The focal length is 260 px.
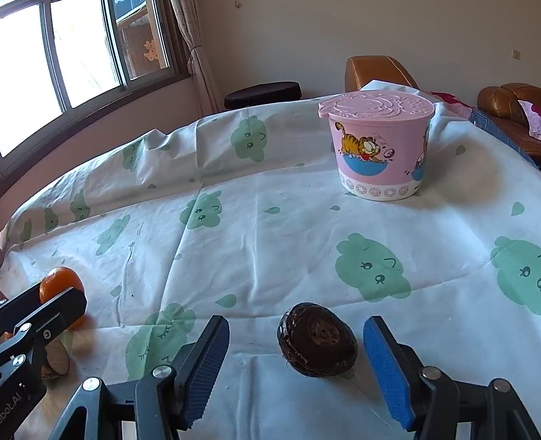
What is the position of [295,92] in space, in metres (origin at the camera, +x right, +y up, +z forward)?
(0.167, 0.976, 1.810)

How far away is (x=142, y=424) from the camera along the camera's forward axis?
45mm

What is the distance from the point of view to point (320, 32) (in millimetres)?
1790

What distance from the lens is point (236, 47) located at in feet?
6.631

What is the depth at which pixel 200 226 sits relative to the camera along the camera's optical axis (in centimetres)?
23.9

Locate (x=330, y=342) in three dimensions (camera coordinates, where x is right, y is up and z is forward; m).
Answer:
(0.028, -0.057, 0.109)

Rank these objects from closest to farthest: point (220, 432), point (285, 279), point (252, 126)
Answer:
1. point (220, 432)
2. point (285, 279)
3. point (252, 126)

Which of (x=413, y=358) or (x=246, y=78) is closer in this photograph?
(x=413, y=358)

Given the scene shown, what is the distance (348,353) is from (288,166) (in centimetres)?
22.6

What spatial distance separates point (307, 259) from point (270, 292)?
0.037 meters

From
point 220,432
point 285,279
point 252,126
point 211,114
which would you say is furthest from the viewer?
point 211,114

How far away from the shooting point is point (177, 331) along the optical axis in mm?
151

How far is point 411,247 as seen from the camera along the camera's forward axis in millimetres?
170

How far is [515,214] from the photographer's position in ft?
0.425

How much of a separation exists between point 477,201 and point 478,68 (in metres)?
2.497

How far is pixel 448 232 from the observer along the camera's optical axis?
0.170 meters

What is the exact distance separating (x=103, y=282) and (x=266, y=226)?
0.165 metres

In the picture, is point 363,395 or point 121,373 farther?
point 121,373

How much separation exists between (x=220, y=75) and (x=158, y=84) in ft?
2.386

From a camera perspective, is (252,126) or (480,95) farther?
(480,95)

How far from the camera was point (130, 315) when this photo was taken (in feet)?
0.550

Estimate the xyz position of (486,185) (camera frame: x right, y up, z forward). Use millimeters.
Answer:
(182, 37, 165)

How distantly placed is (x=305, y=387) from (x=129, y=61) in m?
2.196
